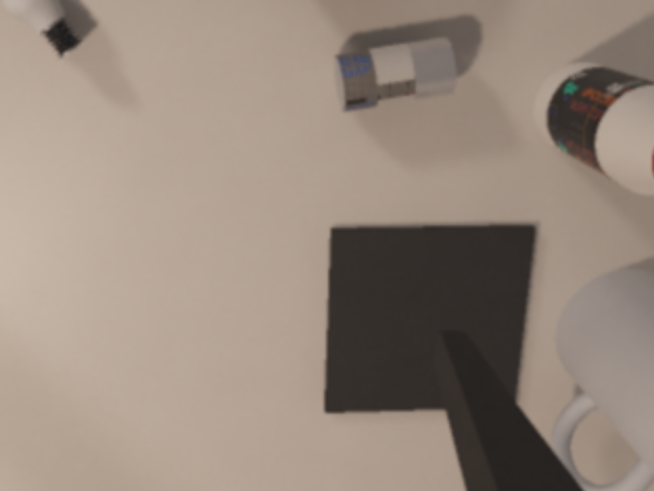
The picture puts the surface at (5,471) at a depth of 421 mm.
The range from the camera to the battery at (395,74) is 349 mm.
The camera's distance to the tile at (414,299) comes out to 413 mm.
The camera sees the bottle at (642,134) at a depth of 308 mm.
